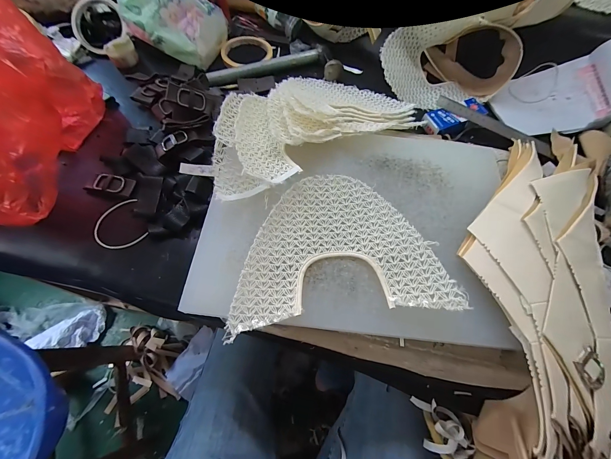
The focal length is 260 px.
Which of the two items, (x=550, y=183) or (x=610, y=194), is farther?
(x=610, y=194)

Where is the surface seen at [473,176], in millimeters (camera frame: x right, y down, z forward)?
(219, -69, 341)

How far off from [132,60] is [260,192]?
15.03 inches

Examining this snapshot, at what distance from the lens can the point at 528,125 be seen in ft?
1.454

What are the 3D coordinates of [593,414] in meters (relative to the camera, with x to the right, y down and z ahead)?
(0.250, 0.161, 0.227)

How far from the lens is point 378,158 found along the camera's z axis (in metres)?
0.346

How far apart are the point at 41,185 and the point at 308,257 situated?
0.325m

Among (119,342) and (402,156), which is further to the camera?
(119,342)

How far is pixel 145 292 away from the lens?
0.312 metres

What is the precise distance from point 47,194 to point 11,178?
1.83 inches

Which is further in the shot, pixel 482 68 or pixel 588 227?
pixel 482 68

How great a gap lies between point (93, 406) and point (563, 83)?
4.776 ft

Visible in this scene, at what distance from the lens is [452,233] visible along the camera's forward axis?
0.301 metres

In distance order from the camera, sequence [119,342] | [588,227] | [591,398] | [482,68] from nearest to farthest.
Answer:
[591,398] → [588,227] → [482,68] → [119,342]

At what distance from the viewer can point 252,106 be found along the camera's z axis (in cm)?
35.8

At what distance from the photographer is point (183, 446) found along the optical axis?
0.330 meters

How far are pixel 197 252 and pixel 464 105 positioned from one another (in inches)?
18.52

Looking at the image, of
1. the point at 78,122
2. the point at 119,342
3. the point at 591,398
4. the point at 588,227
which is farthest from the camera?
the point at 119,342

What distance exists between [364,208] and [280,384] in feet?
2.535

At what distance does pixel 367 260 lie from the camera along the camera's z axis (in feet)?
0.905

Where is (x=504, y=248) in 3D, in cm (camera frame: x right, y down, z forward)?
(20.7, 2.0, 27.2)

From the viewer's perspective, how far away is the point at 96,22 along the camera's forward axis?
47.6cm

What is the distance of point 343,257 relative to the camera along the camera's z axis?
0.927 ft
